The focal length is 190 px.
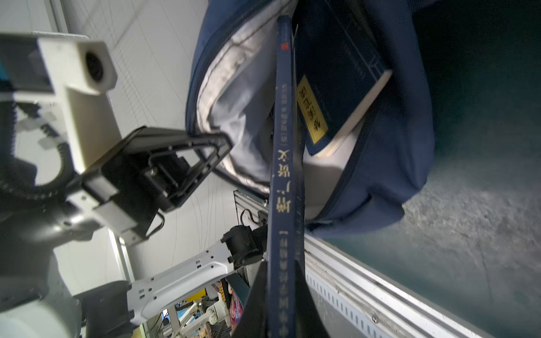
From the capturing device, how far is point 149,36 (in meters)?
0.58

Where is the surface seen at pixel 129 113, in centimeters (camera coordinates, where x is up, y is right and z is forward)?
(14.8, -45.9, 58.7)

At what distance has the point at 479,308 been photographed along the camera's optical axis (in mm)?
202

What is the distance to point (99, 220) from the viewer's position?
0.450ft

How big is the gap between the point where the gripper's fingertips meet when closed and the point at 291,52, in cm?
11.3

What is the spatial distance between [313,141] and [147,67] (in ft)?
2.14

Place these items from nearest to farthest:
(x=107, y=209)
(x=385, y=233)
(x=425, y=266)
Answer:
1. (x=107, y=209)
2. (x=425, y=266)
3. (x=385, y=233)

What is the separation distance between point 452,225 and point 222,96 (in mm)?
269

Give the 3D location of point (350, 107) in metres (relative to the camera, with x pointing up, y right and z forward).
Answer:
(0.044, 0.060, 0.157)

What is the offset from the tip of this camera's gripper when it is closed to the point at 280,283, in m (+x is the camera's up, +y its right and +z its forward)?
(0.016, 0.002, -0.036)

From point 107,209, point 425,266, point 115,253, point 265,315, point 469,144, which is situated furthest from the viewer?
point 115,253

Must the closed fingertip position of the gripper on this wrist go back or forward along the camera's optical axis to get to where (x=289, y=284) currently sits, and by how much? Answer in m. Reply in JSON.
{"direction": "back", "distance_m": 0.036}

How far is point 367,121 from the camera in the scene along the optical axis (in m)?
0.17

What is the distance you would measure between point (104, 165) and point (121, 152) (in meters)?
0.02

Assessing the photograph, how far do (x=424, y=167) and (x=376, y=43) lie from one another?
4.18 inches

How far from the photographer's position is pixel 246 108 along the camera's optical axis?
0.17m

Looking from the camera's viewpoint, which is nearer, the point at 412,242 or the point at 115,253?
the point at 412,242

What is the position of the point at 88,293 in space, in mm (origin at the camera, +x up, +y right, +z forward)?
(-211, -331, 331)

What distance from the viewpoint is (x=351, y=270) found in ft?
1.12

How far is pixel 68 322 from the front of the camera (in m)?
0.29

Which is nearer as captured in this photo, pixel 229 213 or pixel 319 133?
pixel 319 133

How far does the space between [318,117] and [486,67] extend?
0.15 m

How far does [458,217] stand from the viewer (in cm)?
20.3

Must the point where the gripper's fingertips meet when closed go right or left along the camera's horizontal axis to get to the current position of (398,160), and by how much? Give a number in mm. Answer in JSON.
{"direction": "right", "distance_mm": 112}

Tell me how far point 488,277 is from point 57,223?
1.347 feet

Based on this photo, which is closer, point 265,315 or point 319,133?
point 265,315

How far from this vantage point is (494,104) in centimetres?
16.7
